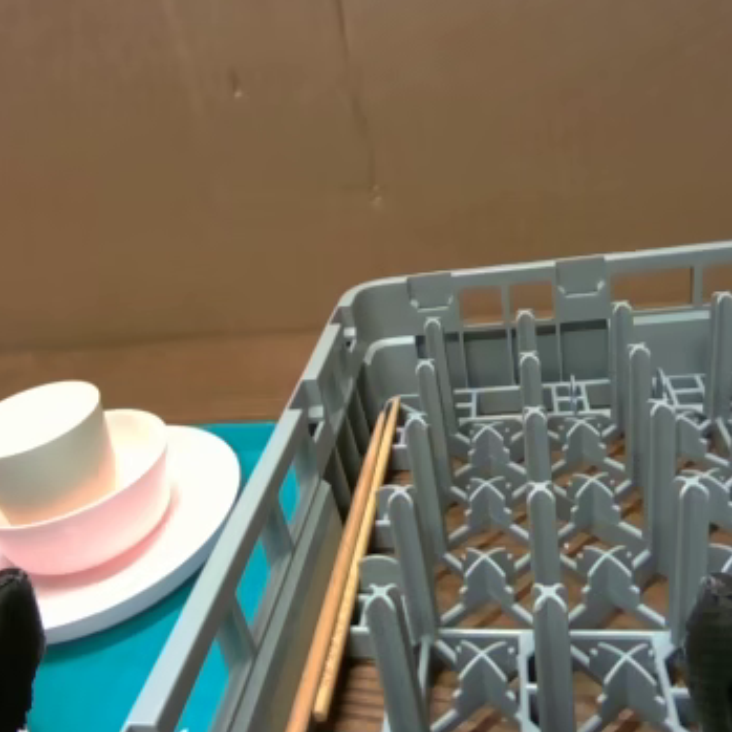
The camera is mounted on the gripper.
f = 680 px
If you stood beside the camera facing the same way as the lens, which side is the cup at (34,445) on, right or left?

left

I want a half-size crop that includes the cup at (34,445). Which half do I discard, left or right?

right

